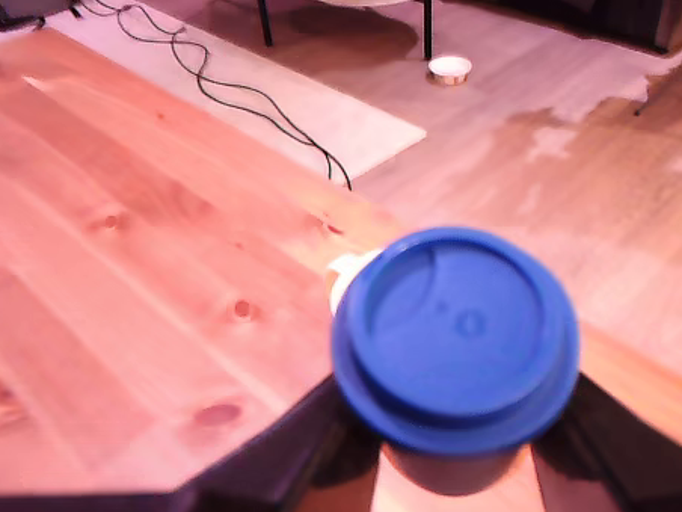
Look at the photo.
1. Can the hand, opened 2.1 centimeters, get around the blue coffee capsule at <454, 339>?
nope
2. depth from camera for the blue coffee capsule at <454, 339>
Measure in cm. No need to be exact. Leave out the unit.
9
